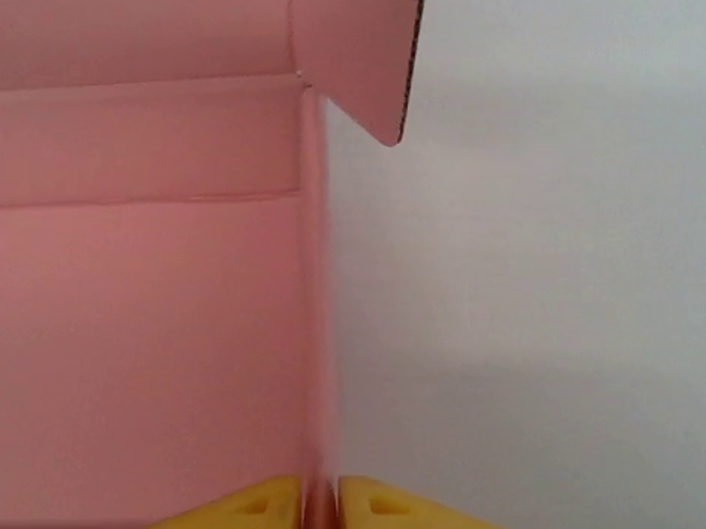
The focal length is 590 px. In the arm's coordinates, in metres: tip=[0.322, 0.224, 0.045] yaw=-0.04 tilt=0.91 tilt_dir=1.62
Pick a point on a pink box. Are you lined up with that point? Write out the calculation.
Pink box: at (83, 321)
Where the gripper would land if lowered vertically: (326, 499)
Error right in the picture ~ -0.067 m
Error up in the picture ~ 0.046 m
Picture right, in the arm's axes = (cos(yaw), sin(yaw)) = (cos(-0.04), sin(-0.04)) = (0.999, -0.040)
Picture up, in the arm's axes = (-sin(yaw), cos(yaw)) = (0.040, 0.999)
Move = error right * picture right + error up * picture up = -0.067 * (0.999, -0.040) + 0.046 * (0.040, 0.999) = (-0.065, 0.049) m
Target = tip + move = (0.322, 0.224) + (-0.065, 0.049) = (0.257, 0.273) m
Length of the move = sqrt((-0.065)**2 + 0.049**2) = 0.081 m
Lined up (within 0.02 m)? 0.081 >= 0.02, so no
